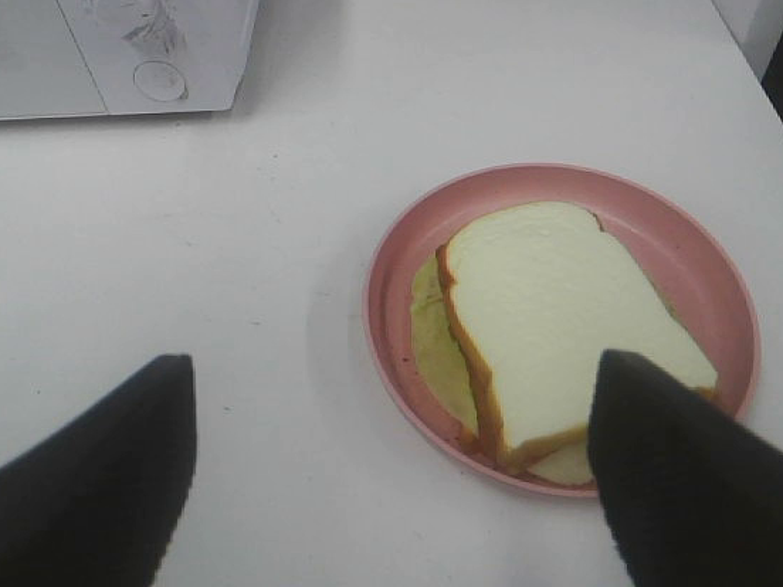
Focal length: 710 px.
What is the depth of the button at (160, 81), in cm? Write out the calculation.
Real span ~ 3.5 cm
Opposite edges: (135, 81), (185, 81)
Span in pixels = 185 - 135 = 50 px
Distance = focal length * real span / span in pixels = 710 * 3.5 / 50 = 49.7 cm
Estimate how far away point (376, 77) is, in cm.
56.9
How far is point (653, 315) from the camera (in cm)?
35.8
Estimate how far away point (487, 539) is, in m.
0.34
